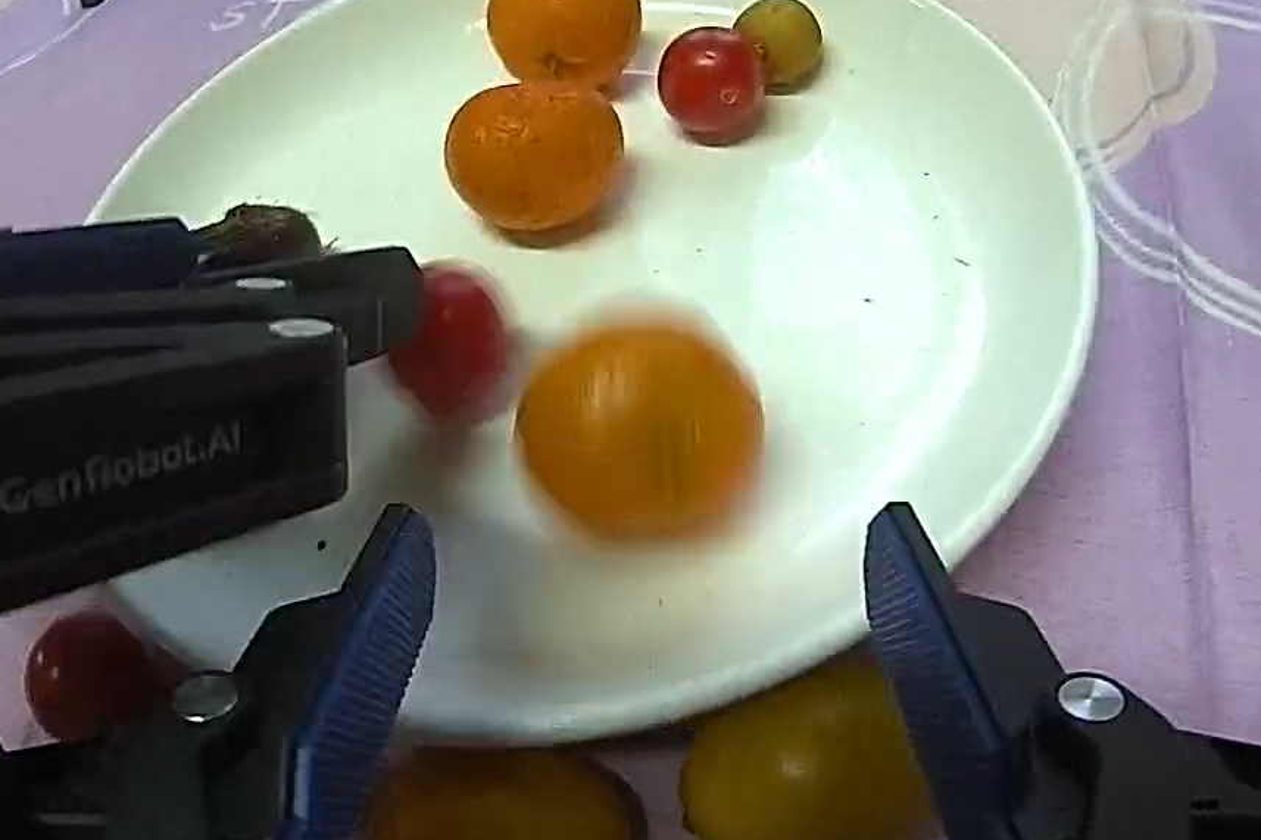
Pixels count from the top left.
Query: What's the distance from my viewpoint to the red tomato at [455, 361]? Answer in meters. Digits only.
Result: 0.173
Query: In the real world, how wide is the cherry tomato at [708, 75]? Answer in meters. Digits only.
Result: 0.029
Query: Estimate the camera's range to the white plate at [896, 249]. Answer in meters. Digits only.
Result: 0.214
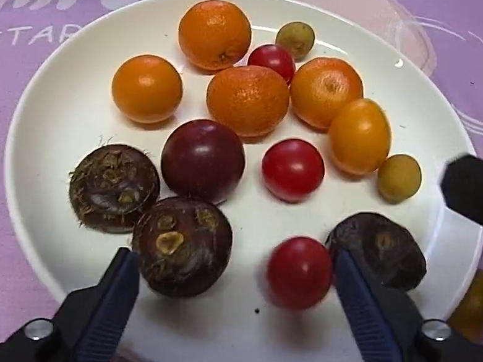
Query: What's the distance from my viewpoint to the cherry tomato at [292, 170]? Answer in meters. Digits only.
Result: 0.176
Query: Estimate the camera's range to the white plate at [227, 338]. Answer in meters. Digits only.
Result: 0.143
